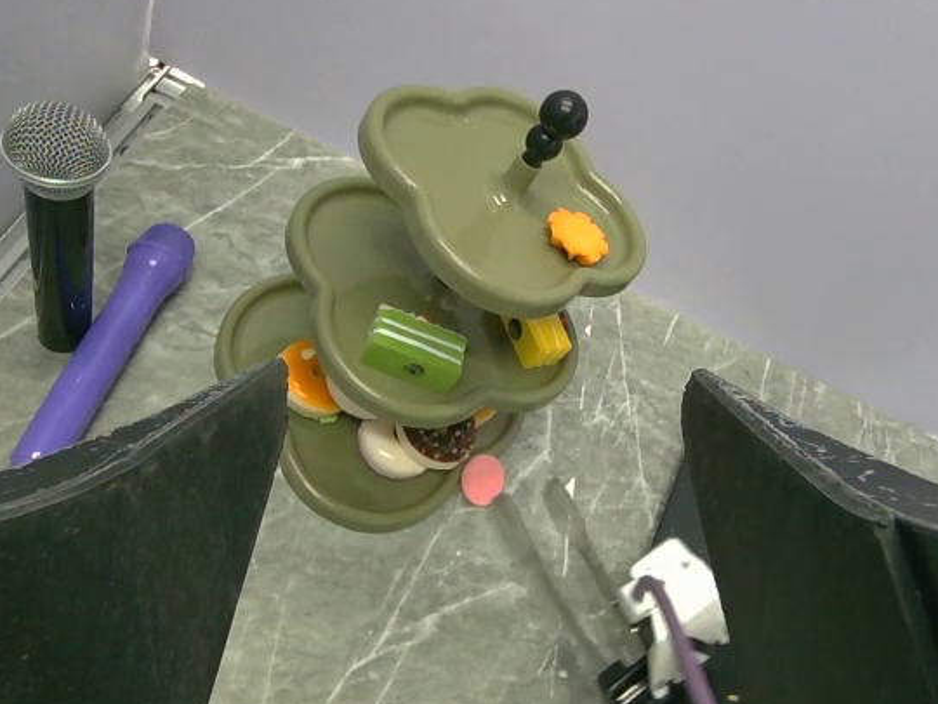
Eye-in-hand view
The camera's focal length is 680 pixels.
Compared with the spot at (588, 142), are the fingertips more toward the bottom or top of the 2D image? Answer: Bottom
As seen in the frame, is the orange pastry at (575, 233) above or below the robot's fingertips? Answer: Above
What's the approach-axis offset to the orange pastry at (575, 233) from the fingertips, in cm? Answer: Approximately 23.1cm
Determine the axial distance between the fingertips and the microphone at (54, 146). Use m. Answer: Approximately 0.212m
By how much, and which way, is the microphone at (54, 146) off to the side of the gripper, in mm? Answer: Left: 244mm
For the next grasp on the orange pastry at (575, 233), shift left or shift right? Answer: Right
